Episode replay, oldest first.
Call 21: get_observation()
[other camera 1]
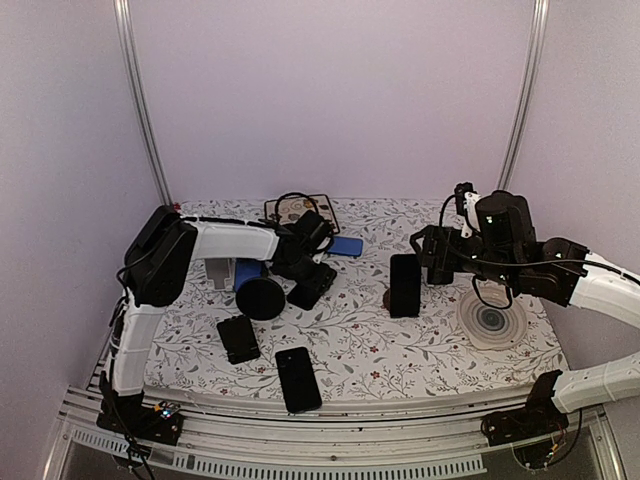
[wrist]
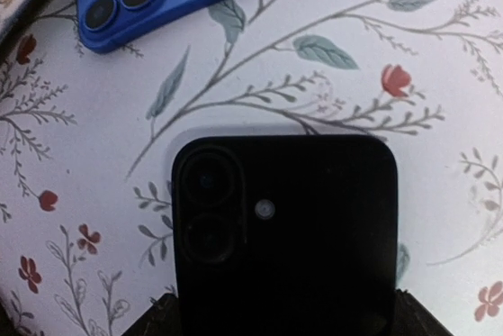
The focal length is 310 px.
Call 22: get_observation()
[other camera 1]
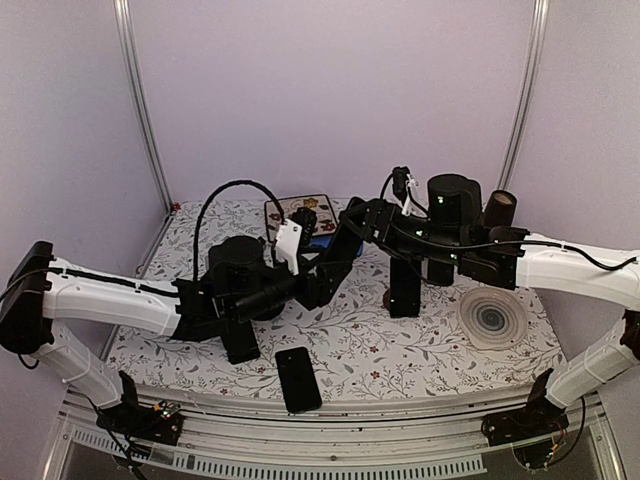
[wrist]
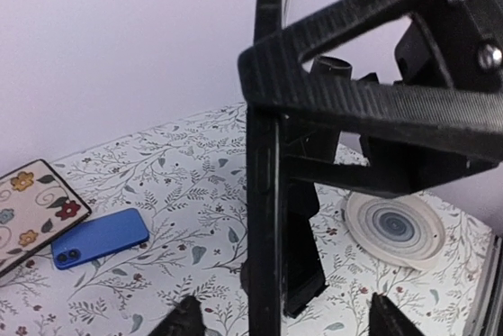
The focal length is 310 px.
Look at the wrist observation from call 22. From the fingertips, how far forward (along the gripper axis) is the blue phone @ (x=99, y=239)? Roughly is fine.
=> 9 inches from the fingertips.
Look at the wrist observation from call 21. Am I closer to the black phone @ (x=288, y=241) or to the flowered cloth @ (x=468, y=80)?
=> The nearer one: the black phone.
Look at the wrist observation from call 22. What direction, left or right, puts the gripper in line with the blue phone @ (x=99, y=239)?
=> I'd say left.
